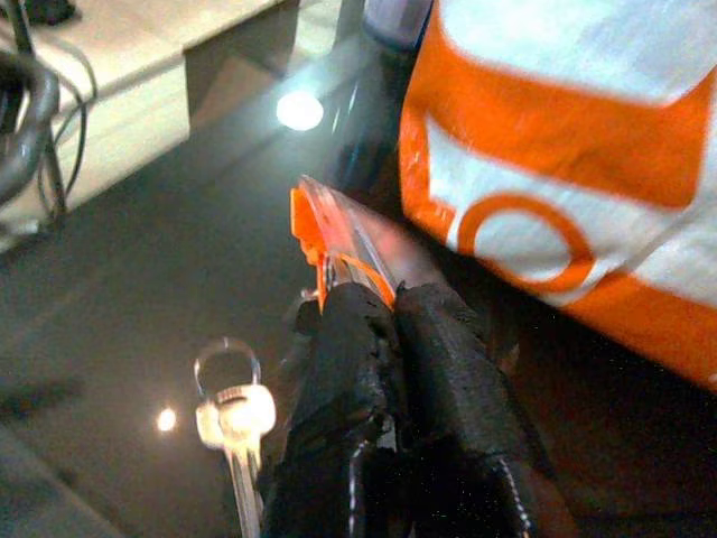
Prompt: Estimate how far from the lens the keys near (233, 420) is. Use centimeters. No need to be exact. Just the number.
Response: 16

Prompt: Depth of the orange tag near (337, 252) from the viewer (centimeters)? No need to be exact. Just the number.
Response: 12

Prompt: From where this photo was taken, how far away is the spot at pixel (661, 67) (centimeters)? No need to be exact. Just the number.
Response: 13

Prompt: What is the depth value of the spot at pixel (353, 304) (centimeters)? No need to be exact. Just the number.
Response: 8

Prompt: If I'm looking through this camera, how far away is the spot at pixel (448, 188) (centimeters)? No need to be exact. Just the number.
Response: 20

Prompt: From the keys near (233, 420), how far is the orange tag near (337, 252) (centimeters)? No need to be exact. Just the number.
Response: 8

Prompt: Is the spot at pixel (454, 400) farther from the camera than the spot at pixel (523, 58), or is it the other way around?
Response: spot at pixel (523, 58)

